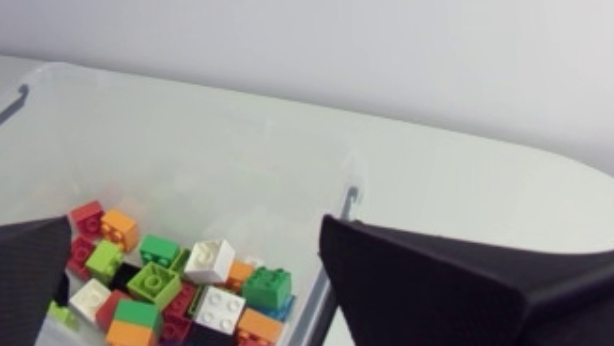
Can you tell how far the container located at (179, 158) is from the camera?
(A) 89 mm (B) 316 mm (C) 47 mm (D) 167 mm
(B)
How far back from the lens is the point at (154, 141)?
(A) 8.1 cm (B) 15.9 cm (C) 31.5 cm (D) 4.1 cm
(C)
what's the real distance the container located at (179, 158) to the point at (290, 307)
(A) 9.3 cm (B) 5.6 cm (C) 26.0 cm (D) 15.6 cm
(D)
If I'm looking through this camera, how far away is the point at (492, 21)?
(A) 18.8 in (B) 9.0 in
(A)
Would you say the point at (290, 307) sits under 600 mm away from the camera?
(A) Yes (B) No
(A)
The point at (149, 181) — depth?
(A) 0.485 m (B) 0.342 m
(B)
